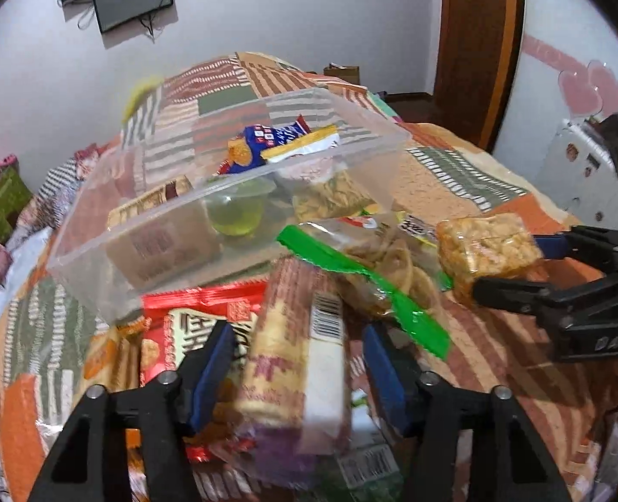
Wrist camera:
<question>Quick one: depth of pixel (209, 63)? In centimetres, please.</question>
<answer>Roughly 50.1 cm.</answer>
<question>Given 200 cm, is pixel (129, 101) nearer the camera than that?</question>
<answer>Yes.</answer>
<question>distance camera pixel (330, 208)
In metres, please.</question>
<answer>Roughly 0.183 m.</answer>
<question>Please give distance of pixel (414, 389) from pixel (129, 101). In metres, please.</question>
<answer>Roughly 1.652 m.</answer>
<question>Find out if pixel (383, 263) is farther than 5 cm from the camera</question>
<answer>Yes.</answer>
